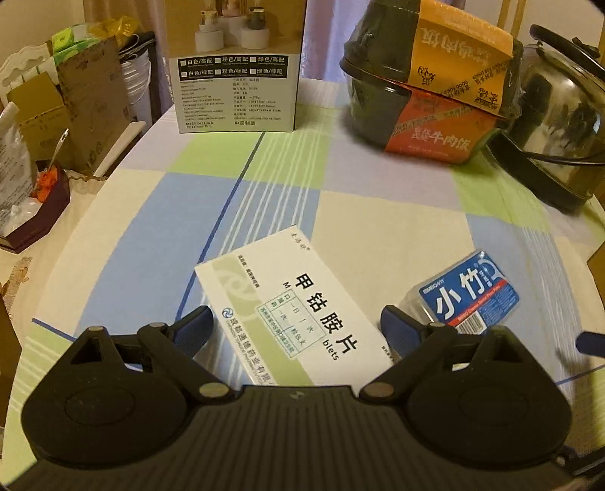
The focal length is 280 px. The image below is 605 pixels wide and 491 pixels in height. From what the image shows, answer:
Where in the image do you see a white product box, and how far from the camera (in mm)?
(236,64), 229 mm

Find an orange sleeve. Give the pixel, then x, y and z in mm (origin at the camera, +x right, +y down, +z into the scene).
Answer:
(427,87), at (115, -136, 203)

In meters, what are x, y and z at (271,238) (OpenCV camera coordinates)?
(-0.016, -0.001, 0.173)

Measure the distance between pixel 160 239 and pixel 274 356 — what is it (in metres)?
0.13

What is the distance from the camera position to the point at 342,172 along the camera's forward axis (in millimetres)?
259

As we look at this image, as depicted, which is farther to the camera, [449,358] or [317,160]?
[317,160]

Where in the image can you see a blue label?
(469, 295)

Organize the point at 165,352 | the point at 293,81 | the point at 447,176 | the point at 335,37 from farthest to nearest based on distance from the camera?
the point at 335,37, the point at 447,176, the point at 293,81, the point at 165,352

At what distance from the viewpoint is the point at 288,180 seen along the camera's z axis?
0.25 m

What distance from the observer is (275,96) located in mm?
261

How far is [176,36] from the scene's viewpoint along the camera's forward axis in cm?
19.6

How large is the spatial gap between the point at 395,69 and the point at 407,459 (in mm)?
261

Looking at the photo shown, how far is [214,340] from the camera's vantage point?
0.501 ft

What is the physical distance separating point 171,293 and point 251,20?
0.24m

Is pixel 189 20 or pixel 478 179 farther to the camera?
pixel 478 179

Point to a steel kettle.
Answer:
(560, 125)

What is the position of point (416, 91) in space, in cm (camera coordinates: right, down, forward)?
(10.4, -13.2, 20.7)

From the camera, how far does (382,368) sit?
0.13m

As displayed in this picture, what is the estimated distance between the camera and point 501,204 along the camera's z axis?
0.840 ft

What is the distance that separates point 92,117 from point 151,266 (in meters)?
0.87

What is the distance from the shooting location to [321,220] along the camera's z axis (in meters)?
0.22
